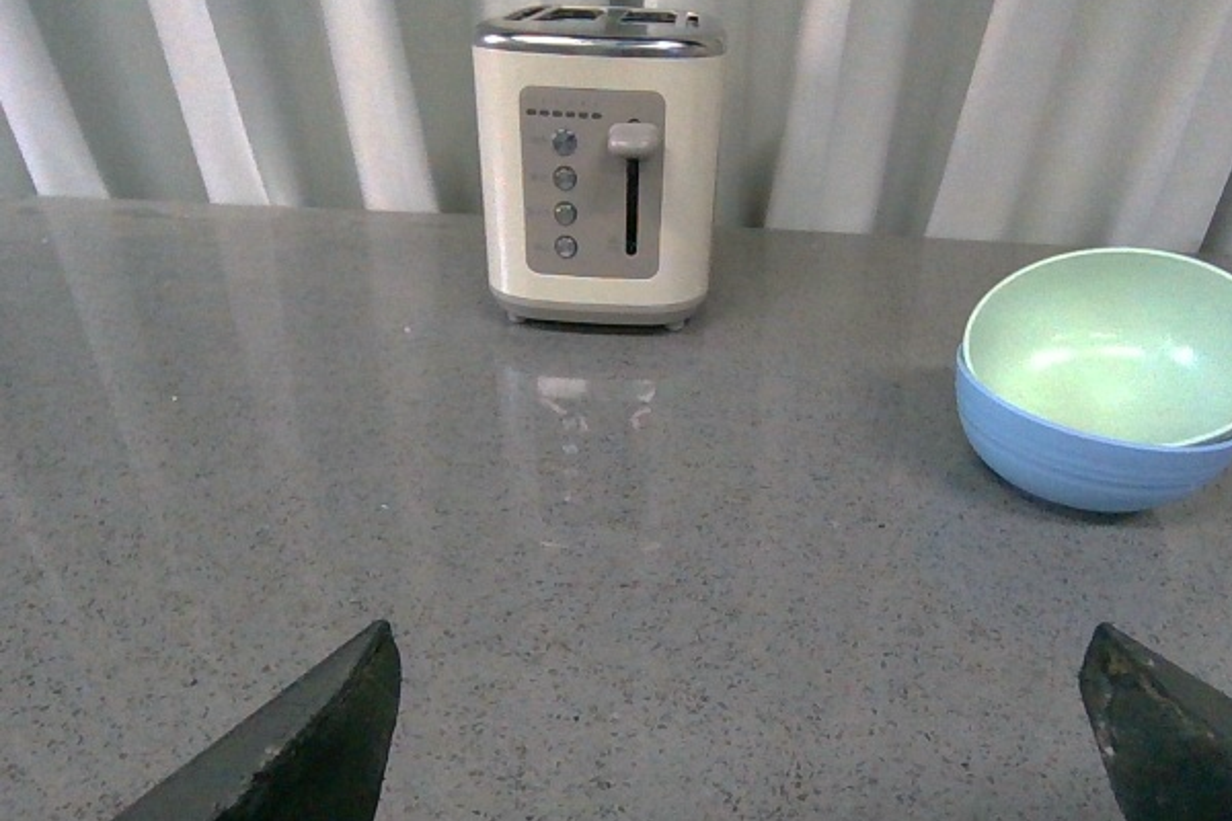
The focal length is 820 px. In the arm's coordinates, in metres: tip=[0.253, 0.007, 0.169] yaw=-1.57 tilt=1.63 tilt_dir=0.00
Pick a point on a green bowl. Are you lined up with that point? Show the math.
Green bowl: pixel (1142, 345)
Where the gripper would land if it went straight down: below the picture
Error right in the picture ~ 0.244 m
Error up in the picture ~ 0.323 m
Picture right, in the arm's axes = (cos(yaw), sin(yaw)) = (cos(-1.57), sin(-1.57)) = (0.001, -1.000)
Picture up, in the arm's axes = (-sin(yaw), cos(yaw)) = (1.000, 0.001)
Move = error right * picture right + error up * picture up = 0.244 * (0.001, -1.000) + 0.323 * (1.000, 0.001) = (0.323, -0.244) m
Goal = tip + move = (0.253, 0.007) + (0.323, -0.244) = (0.576, -0.237) m
Length of the move = sqrt(0.323**2 + (-0.244)**2) = 0.405 m
Lined up (within 0.02 m)? 0.405 >= 0.02, so no
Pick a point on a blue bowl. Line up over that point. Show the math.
Blue bowl: pixel (1093, 473)
Where the gripper would land if it went straight down: below the picture
Error right in the picture ~ 0.180 m
Error up in the picture ~ 0.229 m
Picture right, in the arm's axes = (cos(yaw), sin(yaw)) = (cos(-1.57), sin(-1.57)) = (0.001, -1.000)
Picture up, in the arm's axes = (-sin(yaw), cos(yaw)) = (1.000, 0.001)
Move = error right * picture right + error up * picture up = 0.180 * (0.001, -1.000) + 0.229 * (1.000, 0.001) = (0.229, -0.180) m
Goal = tip + move = (0.253, 0.007) + (0.229, -0.180) = (0.482, -0.173) m
Length of the move = sqrt(0.229**2 + (-0.180)**2) = 0.291 m
Lined up already (within 0.02 m)? 0.291 >= 0.02, so no
